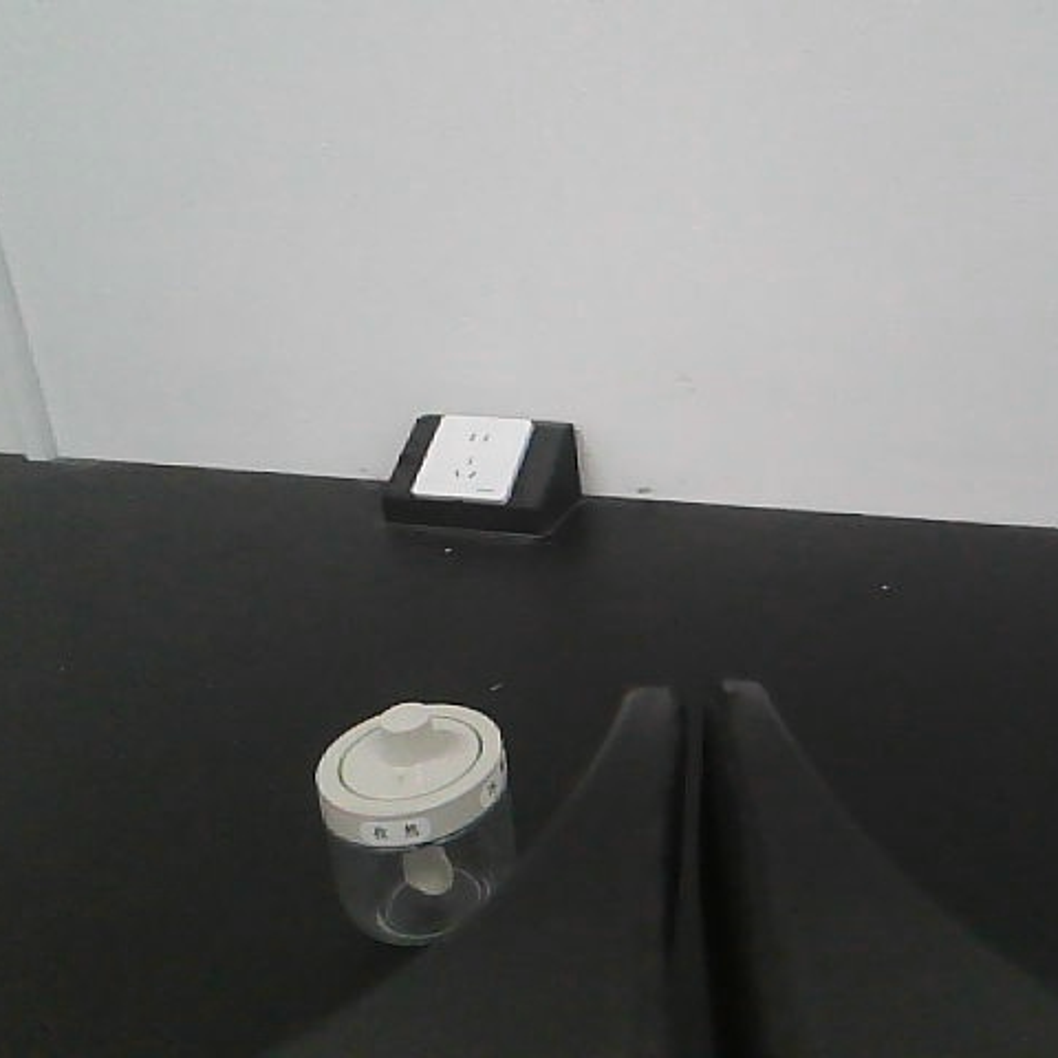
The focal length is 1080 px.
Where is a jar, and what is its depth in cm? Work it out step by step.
Pixel: (415, 803)
Edge pixels: (329, 840), (508, 804)
Size in pixels = √((508 - 329)² + (840 - 804)²) = 183 px
Actual size ≈ 7.5 cm
Distance = focal length · actual size / size in pixels = 1080 · 7.5 / 183 = 44.3 cm
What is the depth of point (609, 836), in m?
0.09
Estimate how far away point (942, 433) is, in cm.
85.1
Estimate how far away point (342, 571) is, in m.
0.83
